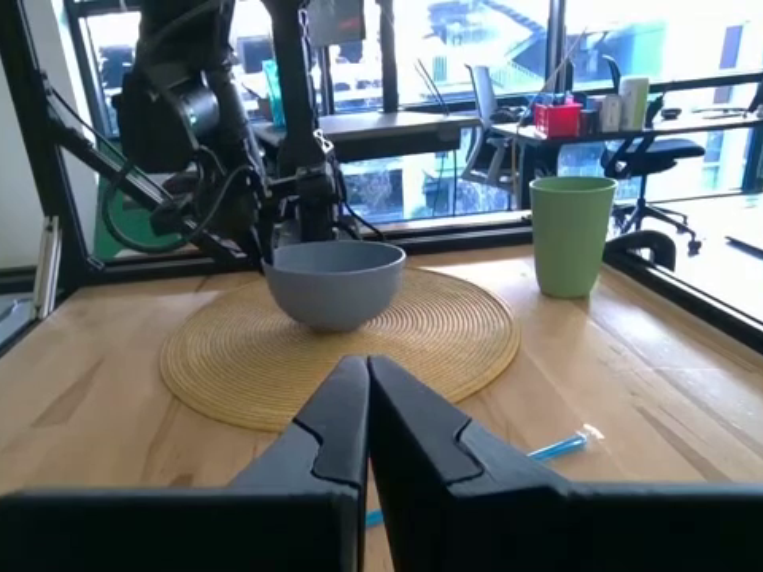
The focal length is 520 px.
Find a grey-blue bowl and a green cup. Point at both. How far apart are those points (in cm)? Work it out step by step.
Grey-blue bowl: pixel (333, 278), depth ≈ 45.8 cm
Green cup: pixel (573, 199), depth ≈ 52.1 cm
Offset across the image ≈ 25.8 cm
Depth offset = 52.1 - 45.8 = 6.3 cm
Distance = √(offset across the image² + depth offset²) = √(25.8² + 6.3²) = 26.6 cm
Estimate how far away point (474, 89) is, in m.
3.370
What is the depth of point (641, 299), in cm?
55.0
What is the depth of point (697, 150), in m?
2.829
